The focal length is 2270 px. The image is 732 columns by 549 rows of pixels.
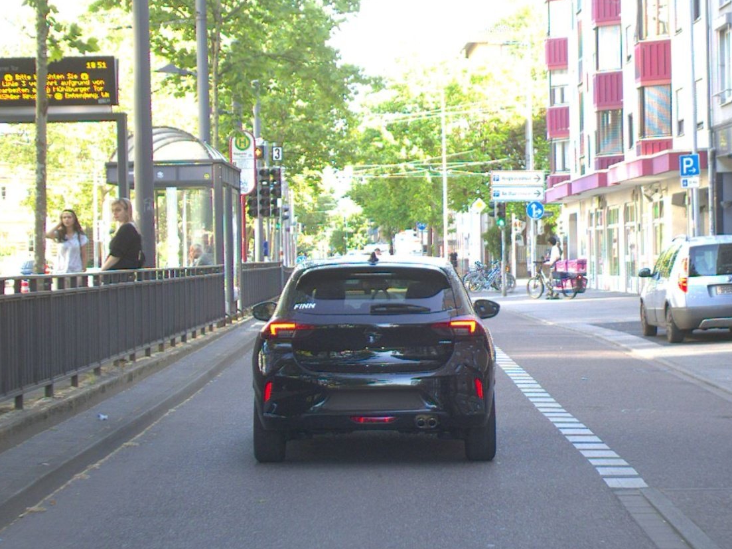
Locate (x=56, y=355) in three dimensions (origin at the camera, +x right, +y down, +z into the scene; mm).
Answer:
(-2353, 610, 17363)

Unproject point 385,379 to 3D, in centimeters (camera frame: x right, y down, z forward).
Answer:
(13, 69, 1496)

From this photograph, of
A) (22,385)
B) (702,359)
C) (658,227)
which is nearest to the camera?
(22,385)

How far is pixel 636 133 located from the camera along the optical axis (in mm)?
76130

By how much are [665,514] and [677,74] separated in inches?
1996

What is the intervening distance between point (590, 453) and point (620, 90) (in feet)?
188

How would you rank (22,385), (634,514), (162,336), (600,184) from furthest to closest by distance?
(600,184)
(162,336)
(22,385)
(634,514)

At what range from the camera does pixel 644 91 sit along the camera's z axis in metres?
73.4

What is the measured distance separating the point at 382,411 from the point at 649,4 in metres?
58.6

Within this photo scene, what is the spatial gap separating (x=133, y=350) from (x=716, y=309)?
552 inches

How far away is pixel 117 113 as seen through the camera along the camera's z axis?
1077 inches

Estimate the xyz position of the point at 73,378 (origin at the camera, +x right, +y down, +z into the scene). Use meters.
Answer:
(-2.32, 0.82, 18.15)

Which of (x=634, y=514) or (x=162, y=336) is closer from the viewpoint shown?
(x=634, y=514)

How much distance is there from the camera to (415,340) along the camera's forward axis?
48.9 feet

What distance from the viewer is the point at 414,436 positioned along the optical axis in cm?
1495

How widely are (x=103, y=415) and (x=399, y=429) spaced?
14.7 ft

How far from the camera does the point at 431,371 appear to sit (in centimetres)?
1499

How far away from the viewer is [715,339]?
1364 inches

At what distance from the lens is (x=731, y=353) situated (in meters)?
33.0

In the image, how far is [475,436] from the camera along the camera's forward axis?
14915 mm

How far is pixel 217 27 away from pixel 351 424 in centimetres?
2916

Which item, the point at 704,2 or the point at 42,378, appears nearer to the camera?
the point at 42,378

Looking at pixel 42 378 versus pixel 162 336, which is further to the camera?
pixel 162 336
